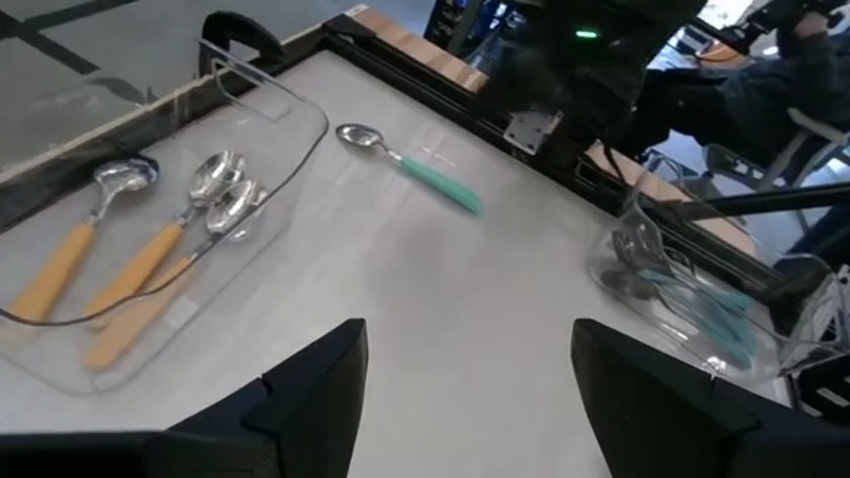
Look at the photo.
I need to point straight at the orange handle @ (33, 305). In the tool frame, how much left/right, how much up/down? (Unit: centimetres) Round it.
28 centimeters left / 8 centimeters down

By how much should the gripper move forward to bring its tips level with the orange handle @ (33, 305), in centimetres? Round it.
~19 centimeters

